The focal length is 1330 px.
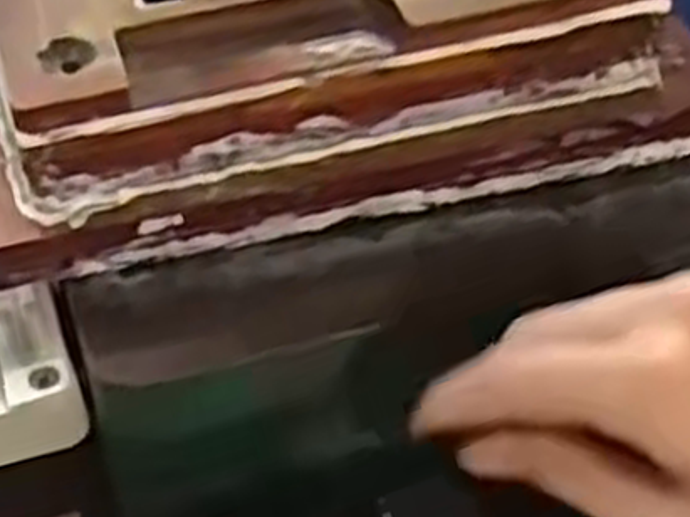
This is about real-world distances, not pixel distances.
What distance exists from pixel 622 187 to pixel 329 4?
9.7cm

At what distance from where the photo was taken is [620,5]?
1.182ft

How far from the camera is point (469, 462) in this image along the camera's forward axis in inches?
12.93

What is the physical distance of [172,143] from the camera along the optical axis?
34.0cm

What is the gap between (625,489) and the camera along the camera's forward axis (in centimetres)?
30.0

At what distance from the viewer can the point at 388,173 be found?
1.187 feet

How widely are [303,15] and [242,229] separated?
0.06 meters

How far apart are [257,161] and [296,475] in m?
0.10

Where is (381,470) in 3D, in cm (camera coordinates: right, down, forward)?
(1.1, 6.2, 38.9)

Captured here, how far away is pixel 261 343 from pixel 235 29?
0.271 ft

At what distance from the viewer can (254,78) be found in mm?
345

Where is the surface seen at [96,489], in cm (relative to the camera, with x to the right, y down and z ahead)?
(-7.1, 6.6, 37.3)

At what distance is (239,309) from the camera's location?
352 mm

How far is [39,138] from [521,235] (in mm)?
133

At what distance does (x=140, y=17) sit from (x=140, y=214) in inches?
2.02

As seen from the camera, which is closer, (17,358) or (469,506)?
(17,358)

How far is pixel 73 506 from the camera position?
374mm

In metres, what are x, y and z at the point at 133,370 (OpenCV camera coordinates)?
(-0.055, 0.029, 0.342)

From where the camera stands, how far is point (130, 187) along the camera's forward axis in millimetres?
347
